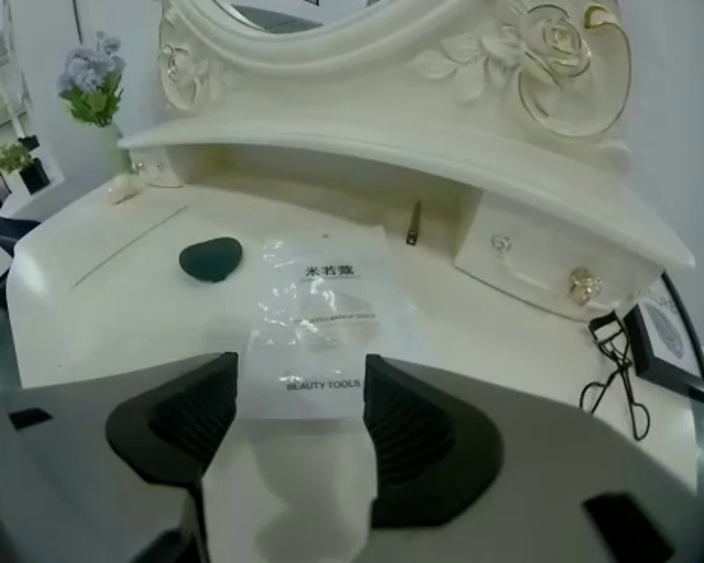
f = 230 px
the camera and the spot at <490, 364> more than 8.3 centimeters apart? yes
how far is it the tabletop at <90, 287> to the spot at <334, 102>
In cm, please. Best guess: 33.9 centimeters.
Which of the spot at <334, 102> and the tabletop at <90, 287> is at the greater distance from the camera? The spot at <334, 102> is the farther one.
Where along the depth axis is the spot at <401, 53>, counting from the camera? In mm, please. 161 millimeters, roughly.
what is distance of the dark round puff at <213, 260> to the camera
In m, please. Looks like 0.166 meters.
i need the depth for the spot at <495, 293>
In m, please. Depth: 0.178 meters.
